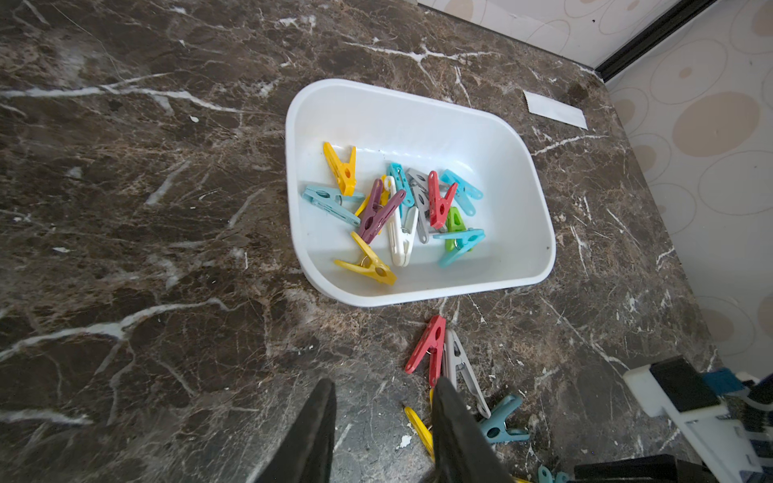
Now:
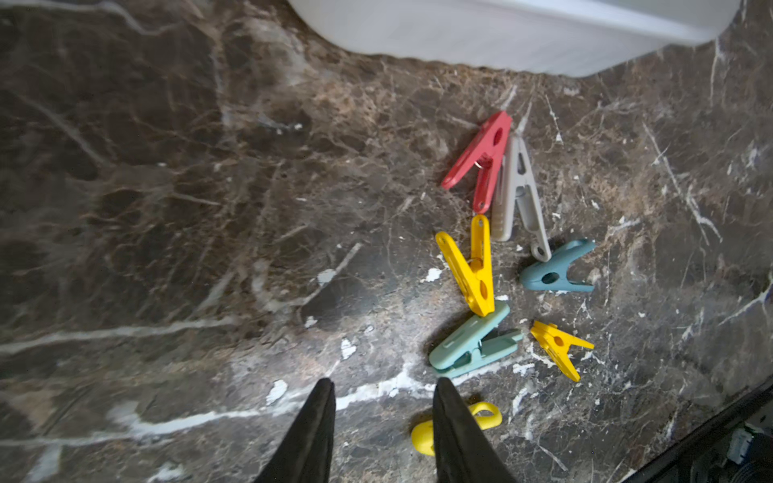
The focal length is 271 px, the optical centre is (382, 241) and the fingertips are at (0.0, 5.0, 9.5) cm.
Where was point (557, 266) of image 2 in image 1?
[497, 421]
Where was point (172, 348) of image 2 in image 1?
out of view
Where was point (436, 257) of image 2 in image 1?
[406, 425]
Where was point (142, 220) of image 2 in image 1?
[209, 430]
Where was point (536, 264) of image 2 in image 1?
[482, 420]
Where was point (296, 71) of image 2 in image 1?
[311, 313]
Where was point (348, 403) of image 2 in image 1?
out of view
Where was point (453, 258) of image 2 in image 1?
[418, 427]
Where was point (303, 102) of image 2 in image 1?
[315, 331]
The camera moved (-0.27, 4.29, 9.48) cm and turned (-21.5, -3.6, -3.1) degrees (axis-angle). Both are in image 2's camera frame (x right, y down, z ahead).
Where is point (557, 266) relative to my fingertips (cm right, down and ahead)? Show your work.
In image 1: (497, 421)
Lens distortion: small
With the camera's turn undone = (497, 421) rotated by (21.5, 3.6, 3.1) degrees = (492, 307)
Parallax in x = 492 - 557 = -65 px
Pixels from centre = 492 - 382 = 110 px
Depth = (focal length * move right - pixels from centre * move ahead) / parallax = (271 * (-0.27) - 110 * 9.48) / (-65) = (-73.17 - 1042.8) / (-65) = -1115.97 / (-65) = 17.2 cm
Right of the camera = (x - centre x) * depth / focal length = (557 - 382) * 17.2 / 271 = 11.1 cm
Down from the camera = (y - centre y) * depth / focal length = (266 - 241) * 17.2 / 271 = 1.6 cm
Offset = (right, down, depth) - fingertips = (11.1, 1.6, 17.2) - (0.0, 5.0, 9.5) = (11.1, -3.4, 7.7) cm
If I closed now, would that point be between the fingertips? no
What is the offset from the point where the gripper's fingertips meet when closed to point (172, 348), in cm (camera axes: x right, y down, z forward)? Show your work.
In image 1: out of view, so can't triangulate
Estimated depth ≈ 11.8 cm
Right of the camera ≈ -9.2 cm
Down from the camera ≈ 4.4 cm
Offset = (right, down, depth) - fingertips = (-9.2, 4.4, 11.8) - (0.0, 5.0, 9.5) = (-9.2, -0.6, 2.3) cm
If I closed now, would that point be between the fingertips? no
